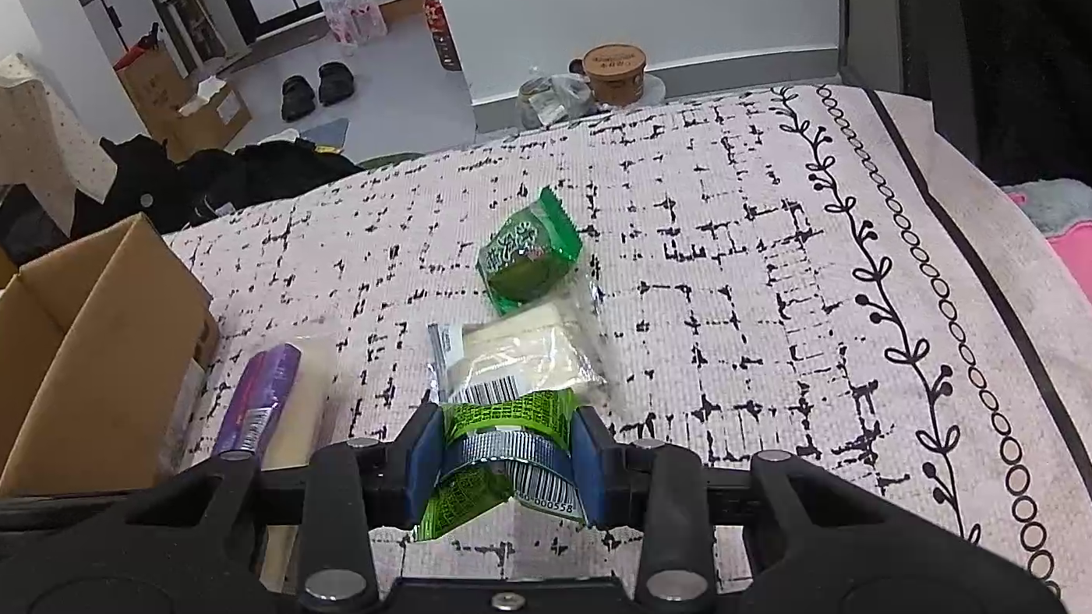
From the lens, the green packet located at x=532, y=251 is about 25.7 centimeters away.
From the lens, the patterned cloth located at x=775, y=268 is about 24.3 centimeters away.
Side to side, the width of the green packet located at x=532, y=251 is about 4.9 centimeters.
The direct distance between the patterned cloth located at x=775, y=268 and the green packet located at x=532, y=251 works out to 11.0 centimeters.
